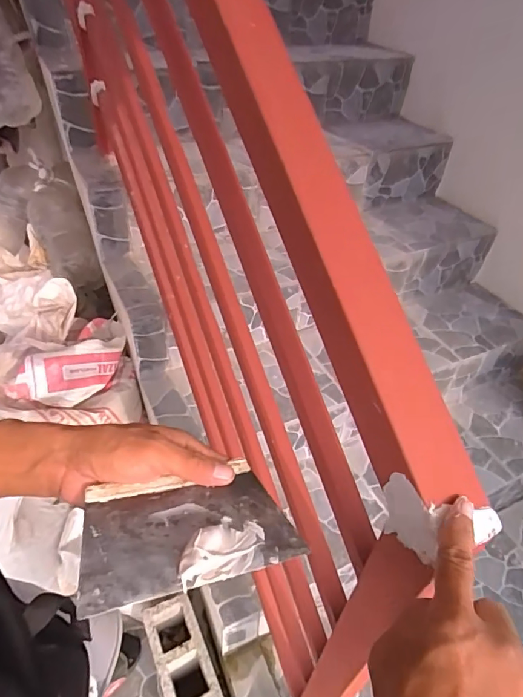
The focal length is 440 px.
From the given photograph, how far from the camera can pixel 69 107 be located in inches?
45.13

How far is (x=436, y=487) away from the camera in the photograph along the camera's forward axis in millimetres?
292

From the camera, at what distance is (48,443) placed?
0.313 m

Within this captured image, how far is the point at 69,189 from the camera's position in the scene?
4.747 ft

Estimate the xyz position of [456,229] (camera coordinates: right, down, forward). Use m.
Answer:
(0.653, -0.400, 1.474)

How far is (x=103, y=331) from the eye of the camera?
3.829 feet

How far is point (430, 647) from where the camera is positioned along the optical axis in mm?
209

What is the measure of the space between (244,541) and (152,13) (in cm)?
60.8

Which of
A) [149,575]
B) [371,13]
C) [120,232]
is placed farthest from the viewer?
[371,13]

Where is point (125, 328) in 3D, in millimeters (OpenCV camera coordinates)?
(-364, -54, 1179)

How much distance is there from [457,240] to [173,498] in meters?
1.428

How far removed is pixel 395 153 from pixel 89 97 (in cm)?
92.7

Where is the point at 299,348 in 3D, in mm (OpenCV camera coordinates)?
(41, 0, 464)

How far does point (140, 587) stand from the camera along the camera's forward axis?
0.251 meters

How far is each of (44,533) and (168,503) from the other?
38.12 inches

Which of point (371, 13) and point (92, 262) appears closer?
point (92, 262)

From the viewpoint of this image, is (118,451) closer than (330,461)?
Yes

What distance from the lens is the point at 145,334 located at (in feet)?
3.459

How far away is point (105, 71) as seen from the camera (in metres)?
0.954

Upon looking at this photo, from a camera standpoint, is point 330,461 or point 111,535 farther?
point 330,461

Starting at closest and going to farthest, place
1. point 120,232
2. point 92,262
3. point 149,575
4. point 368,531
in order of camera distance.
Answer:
1. point 149,575
2. point 368,531
3. point 120,232
4. point 92,262

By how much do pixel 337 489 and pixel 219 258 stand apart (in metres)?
0.351

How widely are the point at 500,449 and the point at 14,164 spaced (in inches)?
69.76
